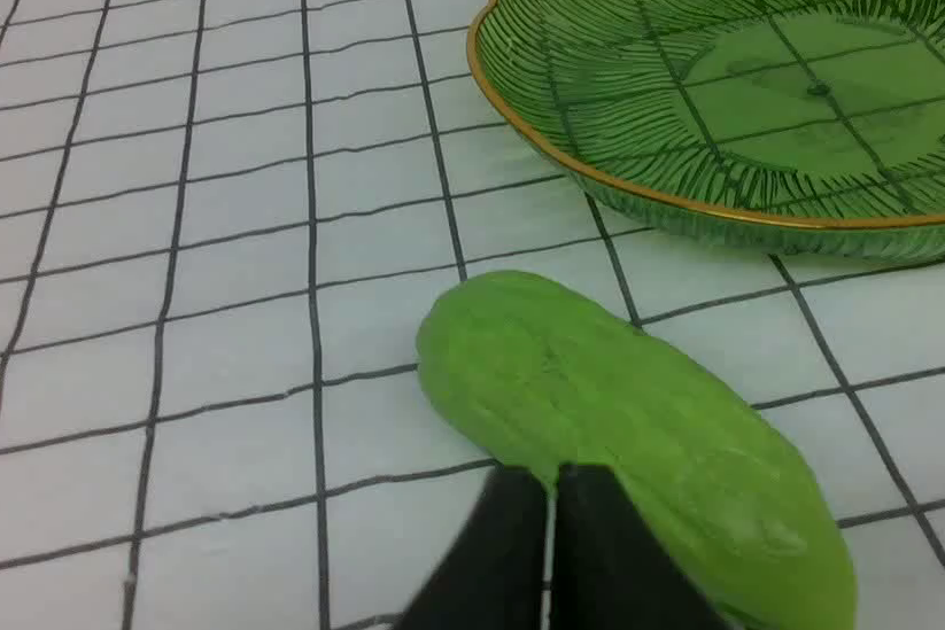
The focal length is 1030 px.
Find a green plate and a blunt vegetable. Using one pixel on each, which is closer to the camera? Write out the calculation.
Green plate: at (851, 57), depth ≈ 39.5 cm
Blunt vegetable: at (555, 385), depth ≈ 24.6 cm
Comparison: 24.6 < 39.5
Closer to the camera: blunt vegetable
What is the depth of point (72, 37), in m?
0.48
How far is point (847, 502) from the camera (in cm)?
25.3
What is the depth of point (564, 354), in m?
0.25
